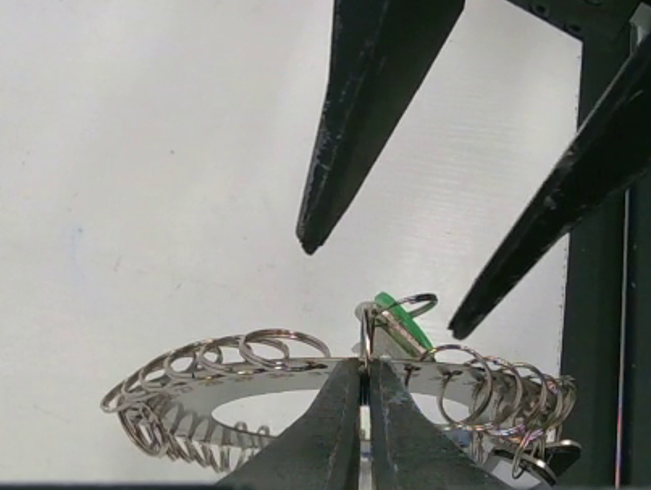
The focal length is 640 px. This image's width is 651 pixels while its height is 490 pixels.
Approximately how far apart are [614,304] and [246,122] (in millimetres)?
261

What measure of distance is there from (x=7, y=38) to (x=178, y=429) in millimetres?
419

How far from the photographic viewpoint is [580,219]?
119 mm

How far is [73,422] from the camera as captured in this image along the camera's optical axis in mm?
349

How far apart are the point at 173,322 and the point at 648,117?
1.015ft

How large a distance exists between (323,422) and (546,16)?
0.115m

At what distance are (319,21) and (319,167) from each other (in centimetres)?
36.3

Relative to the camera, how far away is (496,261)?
130 millimetres

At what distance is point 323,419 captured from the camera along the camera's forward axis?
0.104 metres

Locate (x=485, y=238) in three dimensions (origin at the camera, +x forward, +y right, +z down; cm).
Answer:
(37.6, 9.6, -0.4)

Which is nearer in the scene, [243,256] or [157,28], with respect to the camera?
[243,256]

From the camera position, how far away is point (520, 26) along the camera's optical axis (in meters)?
0.452

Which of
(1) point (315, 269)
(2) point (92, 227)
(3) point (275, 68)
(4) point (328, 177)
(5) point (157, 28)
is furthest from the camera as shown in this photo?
(5) point (157, 28)

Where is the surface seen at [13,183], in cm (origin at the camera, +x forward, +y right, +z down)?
(43.3, -20.3, -3.9)

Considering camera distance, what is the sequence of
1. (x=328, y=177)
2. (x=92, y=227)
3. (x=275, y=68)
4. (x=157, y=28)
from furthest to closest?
(x=157, y=28) → (x=275, y=68) → (x=92, y=227) → (x=328, y=177)

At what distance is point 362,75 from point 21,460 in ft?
1.031

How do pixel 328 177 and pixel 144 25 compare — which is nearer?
pixel 328 177

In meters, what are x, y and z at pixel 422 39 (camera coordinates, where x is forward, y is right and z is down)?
(0.131, 0.020, -0.041)

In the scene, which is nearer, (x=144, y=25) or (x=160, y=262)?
(x=160, y=262)

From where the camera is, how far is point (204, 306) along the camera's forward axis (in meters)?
0.374

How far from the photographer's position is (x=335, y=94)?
129 millimetres

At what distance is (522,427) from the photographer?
0.558 ft

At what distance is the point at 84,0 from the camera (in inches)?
20.01
